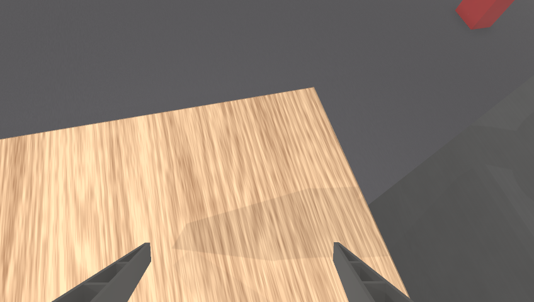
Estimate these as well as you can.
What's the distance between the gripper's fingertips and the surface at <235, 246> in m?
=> about 0.020 m
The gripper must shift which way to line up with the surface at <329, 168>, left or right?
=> right
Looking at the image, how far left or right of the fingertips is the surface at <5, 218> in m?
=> 0.143 m left
